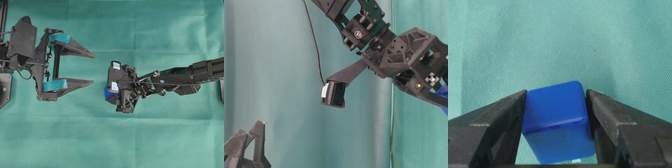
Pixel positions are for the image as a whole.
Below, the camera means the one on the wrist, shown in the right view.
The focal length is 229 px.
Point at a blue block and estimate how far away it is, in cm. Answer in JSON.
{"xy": [556, 121], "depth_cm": 12.9}
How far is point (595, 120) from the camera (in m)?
0.13
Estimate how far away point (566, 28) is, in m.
0.21
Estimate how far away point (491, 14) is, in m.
0.22
